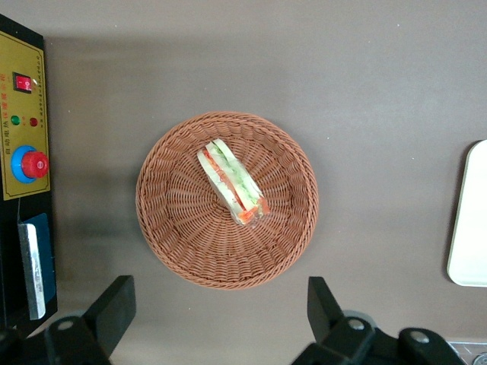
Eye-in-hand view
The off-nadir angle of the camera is 9 degrees.
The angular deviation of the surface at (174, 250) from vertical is 31 degrees.
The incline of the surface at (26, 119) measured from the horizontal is 86 degrees.
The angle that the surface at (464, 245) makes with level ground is 1 degree.
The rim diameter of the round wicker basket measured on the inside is 28 centimetres.
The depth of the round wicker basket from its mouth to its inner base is 4 centimetres.
